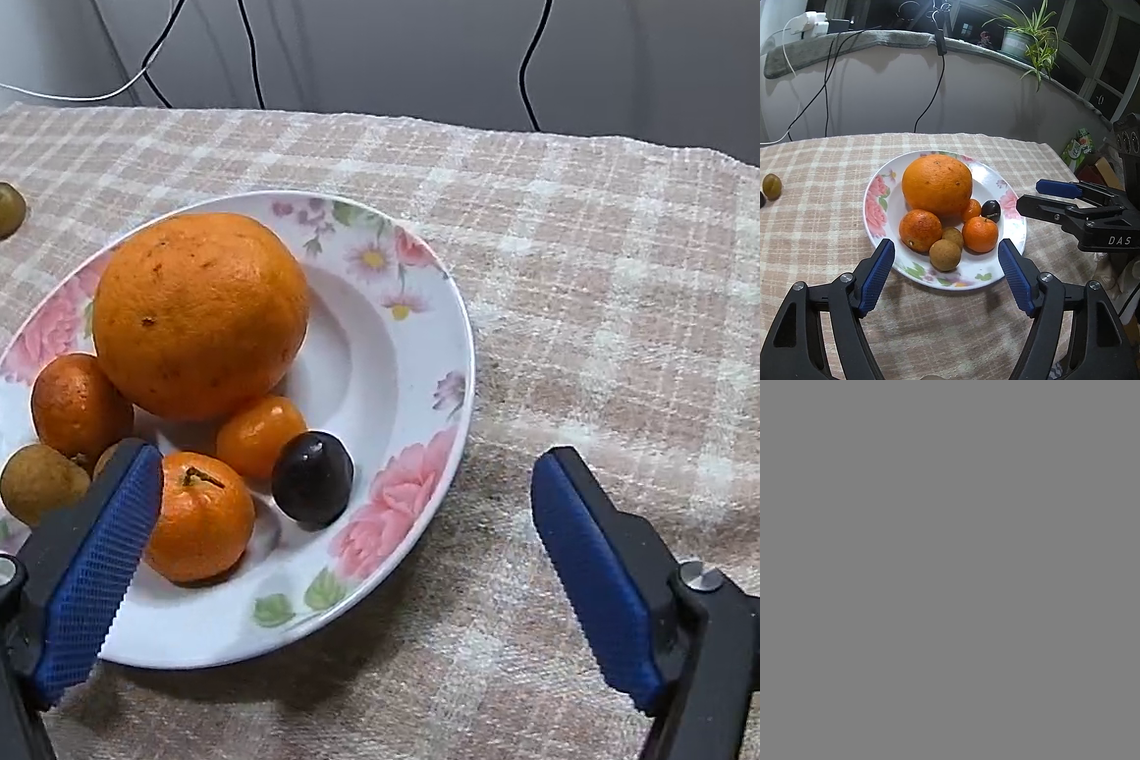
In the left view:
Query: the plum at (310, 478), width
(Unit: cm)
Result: 2.4 cm.
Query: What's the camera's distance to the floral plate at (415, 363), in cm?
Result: 18.3 cm.
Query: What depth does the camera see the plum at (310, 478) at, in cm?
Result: 15.9 cm.
